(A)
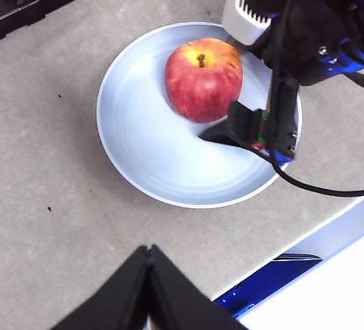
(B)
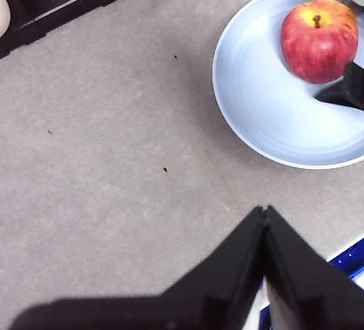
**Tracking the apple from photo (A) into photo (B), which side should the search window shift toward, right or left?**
right

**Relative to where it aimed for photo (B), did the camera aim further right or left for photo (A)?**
right

